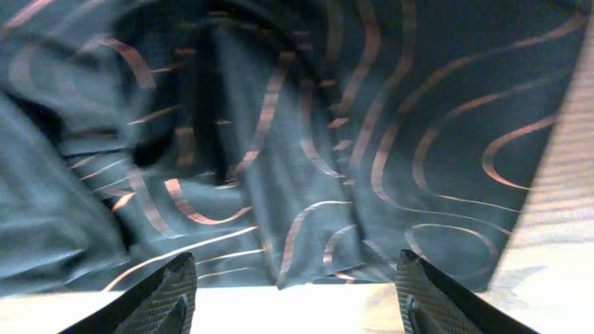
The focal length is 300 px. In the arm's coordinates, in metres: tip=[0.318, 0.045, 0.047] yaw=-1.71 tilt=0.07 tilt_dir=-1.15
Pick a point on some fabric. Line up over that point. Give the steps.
Fabric: at (291, 138)
Going straight down, the gripper lands at: (287, 189)
Offset right in the picture ≈ 0.001 m
Offset up in the picture ≈ 0.026 m
Picture right, in the arm's axes = (cos(yaw), sin(yaw)) = (cos(-1.71), sin(-1.71)) = (-0.139, -0.990)
Picture up, in the arm's axes = (-sin(yaw), cos(yaw)) = (0.990, -0.139)
Move = offset right × picture right + offset up × picture up = 0.001 × (-0.139, -0.990) + 0.026 × (0.990, -0.139) = (0.026, -0.005) m
Target = tip + move = (0.318, 0.045) + (0.026, -0.005) = (0.344, 0.040) m
Length of the move = √(0.026² + (-0.005)²) = 0.026 m
Lined up to begin with (within 0.02 m)? 0.026 ≥ 0.02, so no
